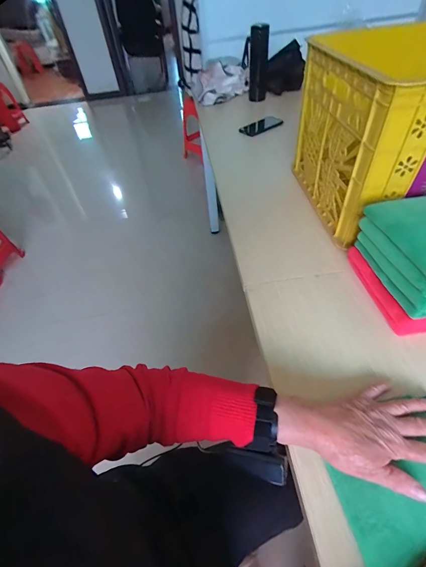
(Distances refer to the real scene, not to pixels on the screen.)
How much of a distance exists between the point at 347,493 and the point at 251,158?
5.689 ft

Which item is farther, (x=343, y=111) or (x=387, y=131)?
(x=343, y=111)

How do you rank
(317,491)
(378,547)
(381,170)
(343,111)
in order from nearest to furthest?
(378,547) → (317,491) → (381,170) → (343,111)

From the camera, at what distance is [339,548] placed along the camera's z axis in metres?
0.276

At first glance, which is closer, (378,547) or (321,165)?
(378,547)

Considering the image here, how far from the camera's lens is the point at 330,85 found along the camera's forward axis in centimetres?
54.3

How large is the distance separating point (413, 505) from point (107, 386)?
13.13 inches

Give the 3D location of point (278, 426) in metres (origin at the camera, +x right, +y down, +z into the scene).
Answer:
(0.071, 0.156, 0.307)

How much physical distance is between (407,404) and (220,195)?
1.702 meters

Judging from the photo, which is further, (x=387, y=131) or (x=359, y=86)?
(x=359, y=86)

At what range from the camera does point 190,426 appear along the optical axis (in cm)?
32.0

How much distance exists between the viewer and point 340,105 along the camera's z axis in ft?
1.676

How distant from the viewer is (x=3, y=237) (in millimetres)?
2104

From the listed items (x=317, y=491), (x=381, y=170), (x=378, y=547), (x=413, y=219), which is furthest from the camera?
(x=381, y=170)

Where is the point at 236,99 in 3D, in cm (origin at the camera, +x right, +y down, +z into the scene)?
(11.8, -91.7, 140.6)

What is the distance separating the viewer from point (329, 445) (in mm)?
300

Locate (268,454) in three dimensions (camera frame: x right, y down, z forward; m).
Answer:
(0.062, 0.193, 0.319)

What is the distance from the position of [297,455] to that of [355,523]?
7.6 centimetres

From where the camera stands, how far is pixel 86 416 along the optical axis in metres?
0.228

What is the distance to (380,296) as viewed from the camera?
0.446 meters

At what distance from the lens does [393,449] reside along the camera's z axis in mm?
304

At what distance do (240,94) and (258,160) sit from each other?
1.377ft

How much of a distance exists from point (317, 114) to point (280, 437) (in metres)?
0.636
